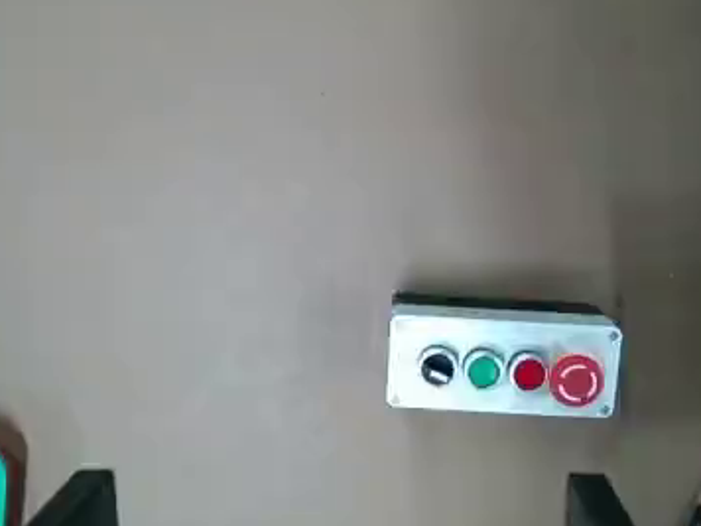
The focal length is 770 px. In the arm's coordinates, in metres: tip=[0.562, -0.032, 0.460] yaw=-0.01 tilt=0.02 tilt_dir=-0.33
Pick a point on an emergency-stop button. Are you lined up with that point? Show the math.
Emergency-stop button: pixel (573, 375)
Going straight down, the gripper lands at: (374, 223)
Gap right in the picture: about 0.142 m
Gap up in the picture: about -0.101 m
Picture right, in the arm's axes = (cos(yaw), sin(yaw)) = (cos(-0.01), sin(-0.01)) = (1.000, -0.010)
Picture up, in the arm's axes = (-sin(yaw), cos(yaw)) = (0.010, 1.000)
Move = gap right * picture right + gap up * picture up = 0.142 * (1.000, -0.010) + (-0.101) * (0.010, 1.000) = (0.141, -0.102) m
Target = tip + move = (0.562, -0.032) + (0.141, -0.102) = (0.703, -0.134) m
Length of the move = sqrt(0.141^2 + (-0.102)^2) = 0.174 m
Lined up (within 0.02 m)? 0.174 >= 0.02, so no
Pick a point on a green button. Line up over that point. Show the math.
Green button: pixel (483, 369)
Going straight down, the gripper lands at: (374, 223)
Gap right in the picture: about 0.079 m
Gap up in the picture: about -0.098 m
Picture right, in the arm's axes = (cos(yaw), sin(yaw)) = (cos(-0.01), sin(-0.01)) = (1.000, -0.010)
Picture up, in the arm's axes = (-sin(yaw), cos(yaw)) = (0.010, 1.000)
Move = gap right * picture right + gap up * picture up = 0.079 * (1.000, -0.010) + (-0.098) * (0.010, 1.000) = (0.078, -0.099) m
Target = tip + move = (0.562, -0.032) + (0.078, -0.099) = (0.640, -0.131) m
Length of the move = sqrt(0.078^2 + (-0.099)^2) = 0.126 m
Already lined up (within 0.02 m)? 0.126 >= 0.02, so no
